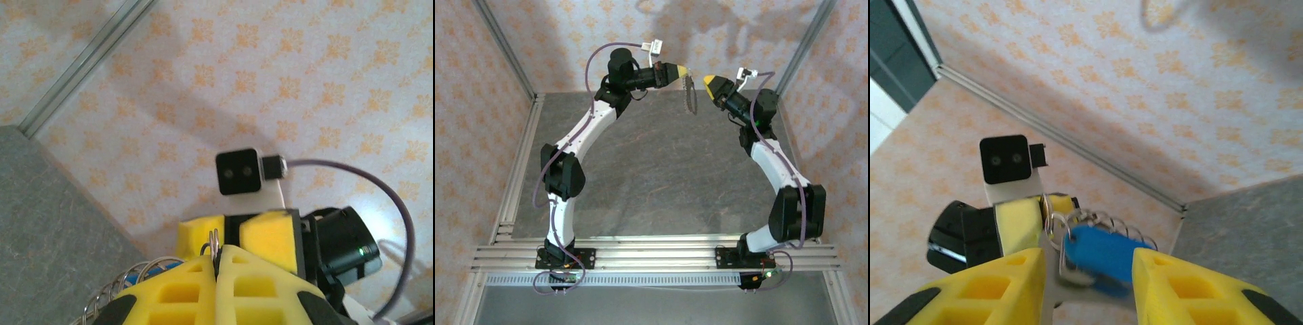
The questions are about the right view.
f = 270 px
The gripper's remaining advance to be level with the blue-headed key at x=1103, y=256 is 0.028m.
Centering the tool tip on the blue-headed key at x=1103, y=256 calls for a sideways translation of 0.007m to the right.
